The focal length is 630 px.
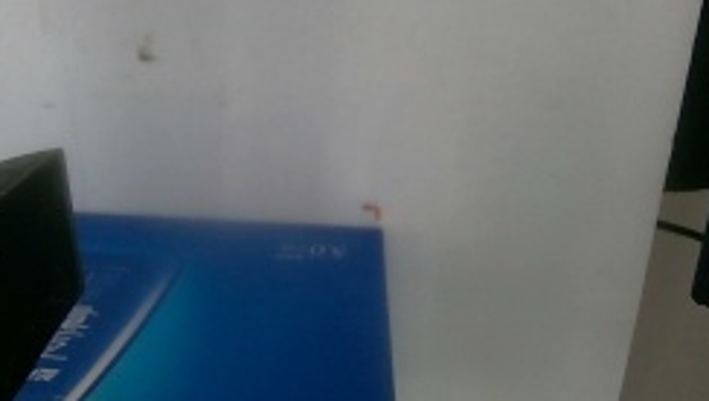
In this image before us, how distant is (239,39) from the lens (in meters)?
0.29

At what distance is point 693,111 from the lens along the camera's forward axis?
1.298ft

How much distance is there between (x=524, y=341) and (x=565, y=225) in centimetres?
7.3

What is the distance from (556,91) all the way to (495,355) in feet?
0.50

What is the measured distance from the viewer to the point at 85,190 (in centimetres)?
32.3

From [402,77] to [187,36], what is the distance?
0.340 ft

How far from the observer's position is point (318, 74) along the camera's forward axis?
11.71 inches

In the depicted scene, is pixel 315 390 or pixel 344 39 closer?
pixel 315 390

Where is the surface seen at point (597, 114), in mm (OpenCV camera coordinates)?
(117, -42, 307)

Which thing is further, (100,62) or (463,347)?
(463,347)

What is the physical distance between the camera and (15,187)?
76 mm

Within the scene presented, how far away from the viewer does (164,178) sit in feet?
1.05

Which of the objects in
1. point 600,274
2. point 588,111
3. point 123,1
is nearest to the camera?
point 123,1

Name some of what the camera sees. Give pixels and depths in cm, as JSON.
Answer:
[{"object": "box", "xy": [216, 370], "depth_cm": 22.0}]

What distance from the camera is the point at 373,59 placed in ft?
0.97

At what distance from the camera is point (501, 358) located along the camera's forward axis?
365 millimetres

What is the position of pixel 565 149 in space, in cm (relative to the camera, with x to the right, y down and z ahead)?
(10.3, -2.5, 31.4)

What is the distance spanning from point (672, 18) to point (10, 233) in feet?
0.97
